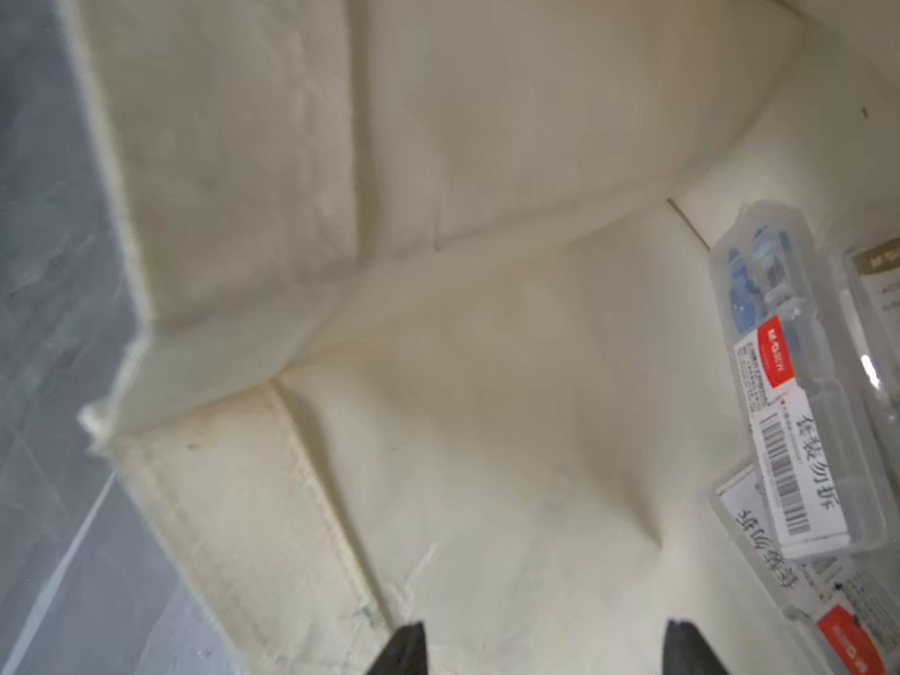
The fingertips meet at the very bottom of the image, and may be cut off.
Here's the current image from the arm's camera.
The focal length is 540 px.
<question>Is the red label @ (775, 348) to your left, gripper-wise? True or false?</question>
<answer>False.</answer>
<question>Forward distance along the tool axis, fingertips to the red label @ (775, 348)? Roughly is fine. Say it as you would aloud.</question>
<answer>Ten centimetres.</answer>
